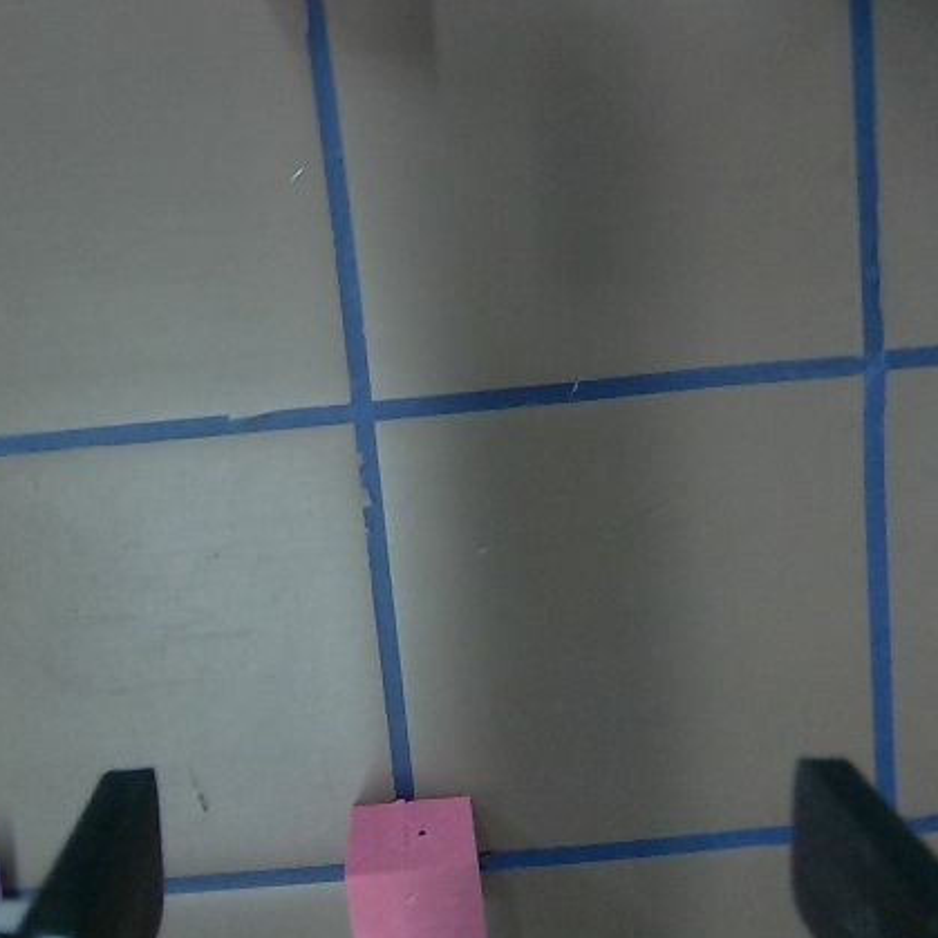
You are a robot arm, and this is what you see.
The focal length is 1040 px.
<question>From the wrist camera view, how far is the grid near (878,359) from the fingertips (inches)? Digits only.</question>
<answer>15.6</answer>
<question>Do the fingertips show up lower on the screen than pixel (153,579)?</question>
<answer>yes</answer>
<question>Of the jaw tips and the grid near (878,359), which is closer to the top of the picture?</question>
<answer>the grid near (878,359)</answer>
